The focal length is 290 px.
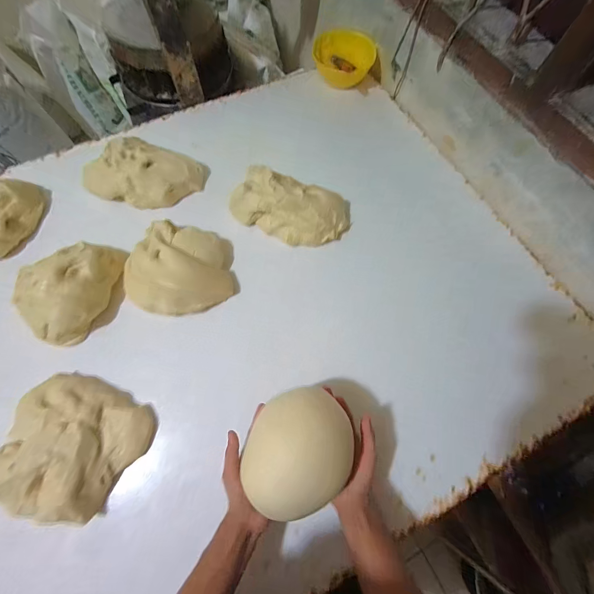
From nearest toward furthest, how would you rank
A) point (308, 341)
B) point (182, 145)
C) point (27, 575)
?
point (27, 575)
point (182, 145)
point (308, 341)

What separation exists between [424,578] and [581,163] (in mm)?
1374

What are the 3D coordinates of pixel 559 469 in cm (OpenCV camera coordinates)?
(47.9, 31.4, 52.9)

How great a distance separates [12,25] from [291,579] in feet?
7.173

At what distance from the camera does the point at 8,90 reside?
101.9 centimetres

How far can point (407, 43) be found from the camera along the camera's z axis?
0.658m

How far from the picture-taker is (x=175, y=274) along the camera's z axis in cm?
51.5

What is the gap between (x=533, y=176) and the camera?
0.541 meters

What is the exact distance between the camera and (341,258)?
30.77 inches

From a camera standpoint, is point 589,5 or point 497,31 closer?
point 589,5

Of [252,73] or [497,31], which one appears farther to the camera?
[252,73]

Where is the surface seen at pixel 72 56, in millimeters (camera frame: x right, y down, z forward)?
(-879, -941, 1137)

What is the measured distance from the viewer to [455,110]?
2.051 ft

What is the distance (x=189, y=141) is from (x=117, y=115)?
1.082 m

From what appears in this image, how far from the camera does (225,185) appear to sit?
2.175 ft

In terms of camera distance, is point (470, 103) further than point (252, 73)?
No

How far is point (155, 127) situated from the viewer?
706mm

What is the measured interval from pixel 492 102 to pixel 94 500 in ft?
3.126

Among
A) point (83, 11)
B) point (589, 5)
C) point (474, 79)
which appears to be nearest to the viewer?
point (589, 5)

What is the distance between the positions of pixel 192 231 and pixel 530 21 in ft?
2.180

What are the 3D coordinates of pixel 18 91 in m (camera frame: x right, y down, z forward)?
(-1.007, -0.743, 1.052)

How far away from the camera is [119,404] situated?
479 millimetres

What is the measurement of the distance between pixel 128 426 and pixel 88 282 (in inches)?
10.09
